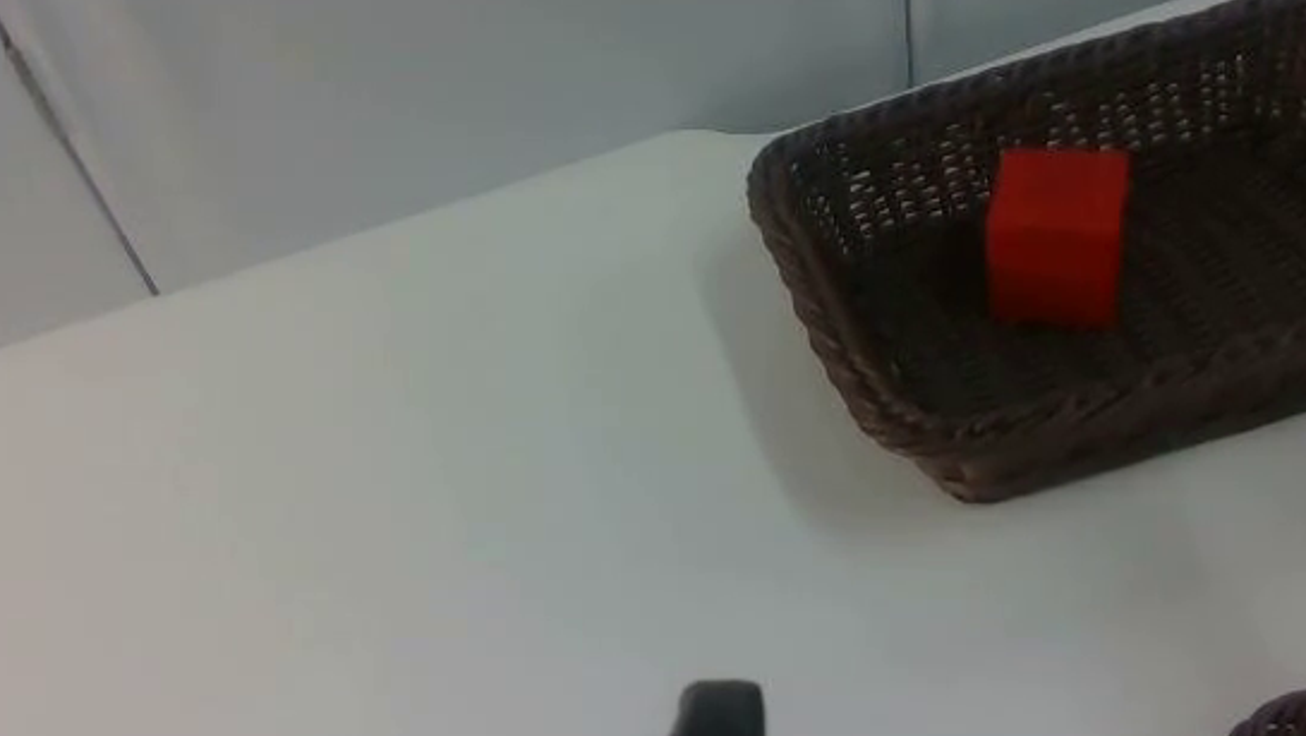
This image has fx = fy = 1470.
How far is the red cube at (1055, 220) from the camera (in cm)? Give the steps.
Actual size: about 6.8 cm
Edge pixels: (1046, 322), (1062, 150)
Size in the image = sqrt((1062 - 1046)^2 + (322 - 150)^2) = 173 px
Depth = focal length * actual size / size in the image = 1470 * 6.8 / 173 = 57.8 cm
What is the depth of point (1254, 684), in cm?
49.2
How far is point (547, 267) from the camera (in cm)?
68.9
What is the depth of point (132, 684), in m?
0.558
